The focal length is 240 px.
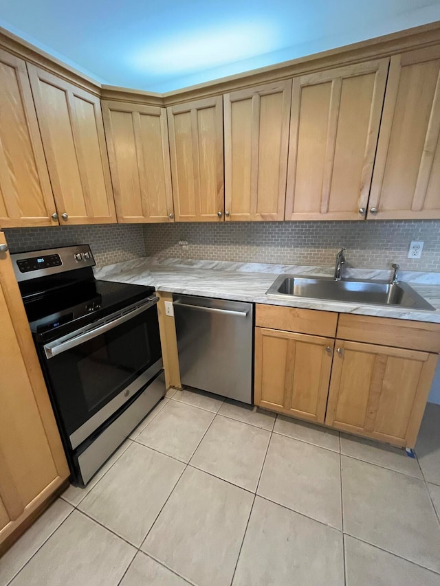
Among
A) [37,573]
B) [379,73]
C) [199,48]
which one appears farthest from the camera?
[199,48]

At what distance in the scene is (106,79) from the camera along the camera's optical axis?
6.23 feet

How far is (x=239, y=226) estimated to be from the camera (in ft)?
6.72

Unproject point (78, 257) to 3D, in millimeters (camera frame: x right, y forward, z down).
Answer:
(-993, 1695, -251)

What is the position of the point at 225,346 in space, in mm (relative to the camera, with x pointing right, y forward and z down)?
(36, 1670, 371)

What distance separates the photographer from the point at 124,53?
63.8 inches

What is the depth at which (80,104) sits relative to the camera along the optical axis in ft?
4.74

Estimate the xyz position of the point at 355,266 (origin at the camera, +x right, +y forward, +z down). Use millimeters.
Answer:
(999, 1773, -192)

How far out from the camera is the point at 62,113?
4.46 ft

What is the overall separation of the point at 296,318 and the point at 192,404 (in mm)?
1079

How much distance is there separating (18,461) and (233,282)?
1.45m

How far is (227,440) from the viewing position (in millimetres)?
1567

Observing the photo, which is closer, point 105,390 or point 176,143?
point 105,390

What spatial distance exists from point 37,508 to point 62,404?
0.52 metres

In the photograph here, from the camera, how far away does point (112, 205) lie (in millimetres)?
1706

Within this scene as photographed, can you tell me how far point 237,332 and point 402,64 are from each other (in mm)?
1659

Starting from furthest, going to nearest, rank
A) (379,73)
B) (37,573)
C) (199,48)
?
1. (199,48)
2. (379,73)
3. (37,573)

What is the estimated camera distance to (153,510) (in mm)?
1205

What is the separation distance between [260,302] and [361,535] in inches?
46.2

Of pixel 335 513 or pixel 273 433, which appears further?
pixel 273 433

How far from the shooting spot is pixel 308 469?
138 cm

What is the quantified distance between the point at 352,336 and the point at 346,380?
29 cm
